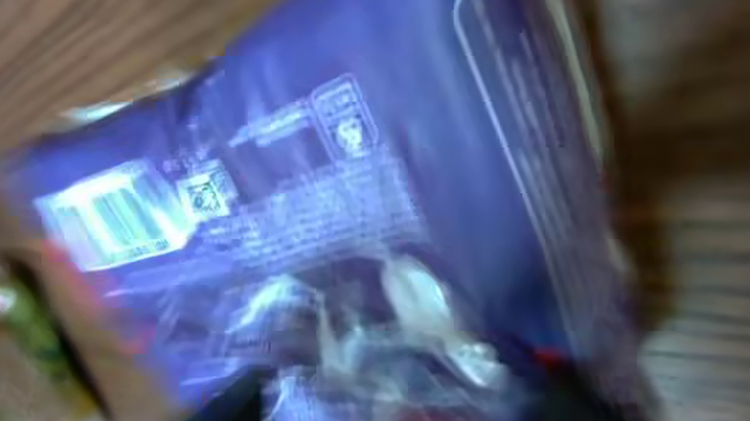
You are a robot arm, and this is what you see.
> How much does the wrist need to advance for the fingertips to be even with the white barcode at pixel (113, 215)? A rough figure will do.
97 millimeters.
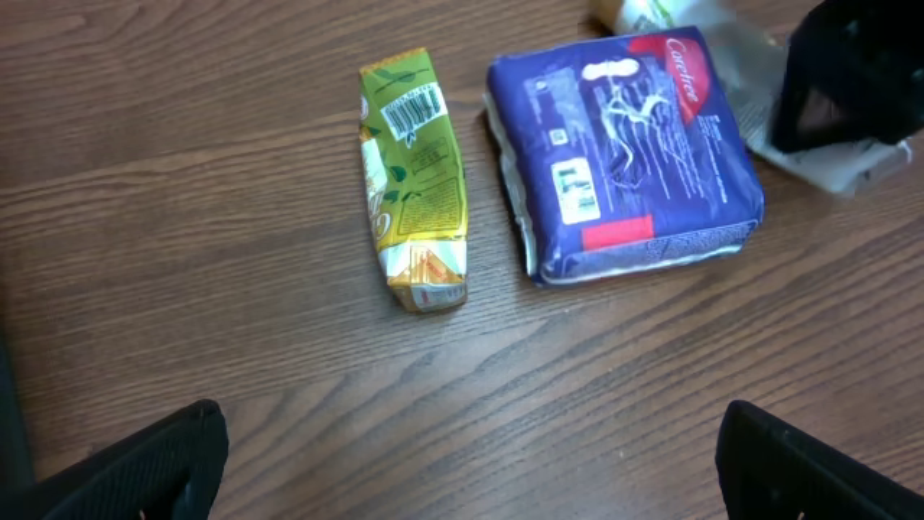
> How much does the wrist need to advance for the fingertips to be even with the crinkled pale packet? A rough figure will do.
203 millimeters.
